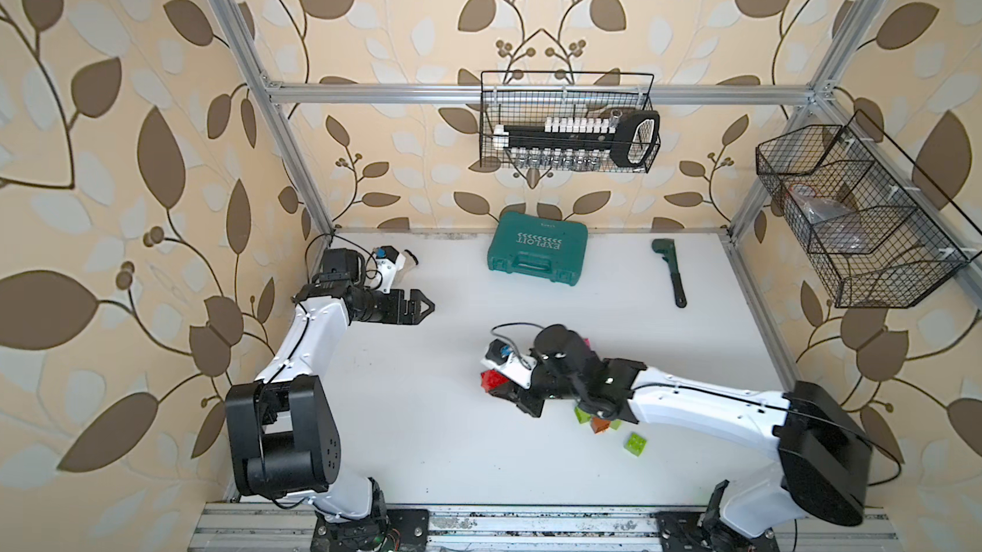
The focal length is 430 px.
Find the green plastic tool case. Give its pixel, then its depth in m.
(542, 246), 1.129 m
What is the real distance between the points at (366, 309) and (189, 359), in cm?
32.1
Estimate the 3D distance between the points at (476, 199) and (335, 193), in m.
0.383
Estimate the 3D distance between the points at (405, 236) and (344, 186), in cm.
21.1
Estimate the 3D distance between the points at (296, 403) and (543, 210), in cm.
89.1
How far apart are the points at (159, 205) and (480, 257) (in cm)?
67.5
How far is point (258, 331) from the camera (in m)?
0.954
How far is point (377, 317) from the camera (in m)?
0.770
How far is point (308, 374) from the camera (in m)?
0.477
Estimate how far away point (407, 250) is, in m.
1.174
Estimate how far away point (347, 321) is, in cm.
63.0
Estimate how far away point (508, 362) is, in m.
0.674
